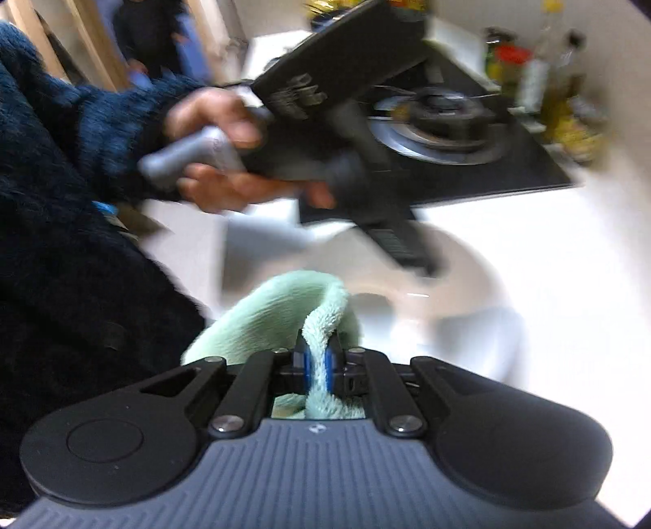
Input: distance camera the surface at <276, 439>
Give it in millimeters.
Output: Estimated at 51 mm.
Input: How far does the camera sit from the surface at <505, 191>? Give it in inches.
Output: It's 13.3 in away.
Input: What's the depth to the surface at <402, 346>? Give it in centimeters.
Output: Estimated at 26.8 cm.
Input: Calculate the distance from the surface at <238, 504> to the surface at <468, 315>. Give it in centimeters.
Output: Approximately 28.7 cm.
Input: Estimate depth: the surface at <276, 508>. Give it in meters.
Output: Roughly 0.034 m from the viewpoint.
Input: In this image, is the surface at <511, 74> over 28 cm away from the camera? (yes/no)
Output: Yes
